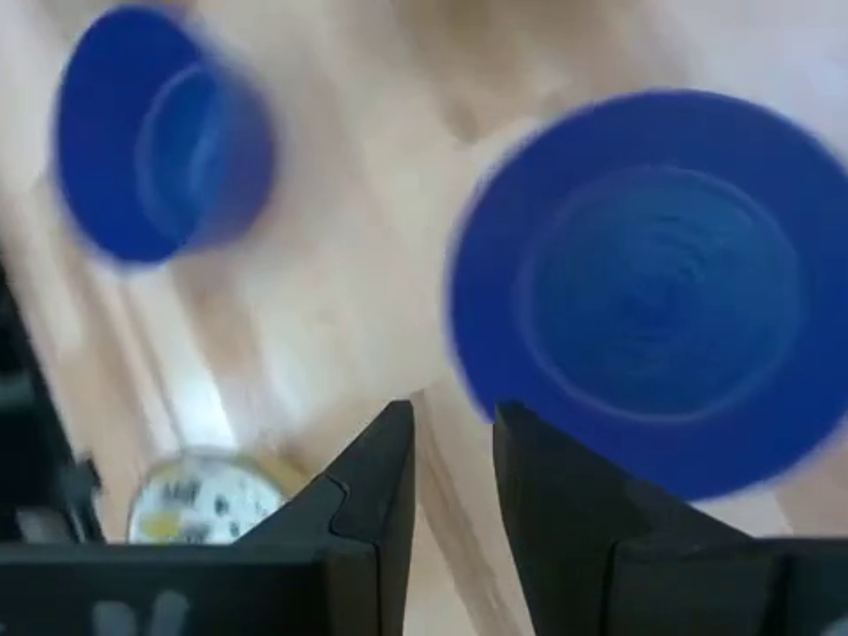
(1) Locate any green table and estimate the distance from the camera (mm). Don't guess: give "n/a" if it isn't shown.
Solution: n/a
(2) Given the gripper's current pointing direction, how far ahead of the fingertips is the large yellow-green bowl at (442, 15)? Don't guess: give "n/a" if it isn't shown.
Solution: n/a
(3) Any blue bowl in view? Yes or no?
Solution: yes
